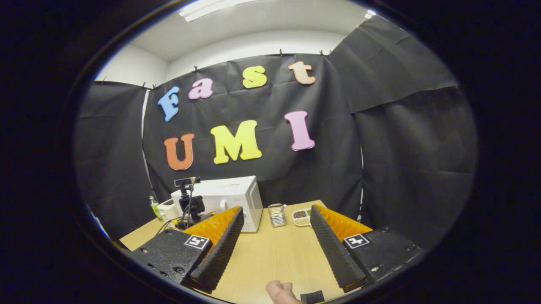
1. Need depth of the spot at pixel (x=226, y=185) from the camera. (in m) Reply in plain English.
Along the camera's viewing axis, the spot at pixel (x=226, y=185) is 0.664 meters out.
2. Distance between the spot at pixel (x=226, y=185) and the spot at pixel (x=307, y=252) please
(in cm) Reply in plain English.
Between the spot at pixel (x=226, y=185) and the spot at pixel (x=307, y=252), the distance is 52.7 centimeters.
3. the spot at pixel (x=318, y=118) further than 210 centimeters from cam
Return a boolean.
false
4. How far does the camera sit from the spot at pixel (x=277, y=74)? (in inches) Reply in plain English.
The spot at pixel (x=277, y=74) appears at a camera distance of 36.4 inches.
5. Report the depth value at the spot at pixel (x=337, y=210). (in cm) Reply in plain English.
The spot at pixel (x=337, y=210) sits 91.1 centimeters from the camera.
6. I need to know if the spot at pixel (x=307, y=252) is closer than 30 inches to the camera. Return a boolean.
true
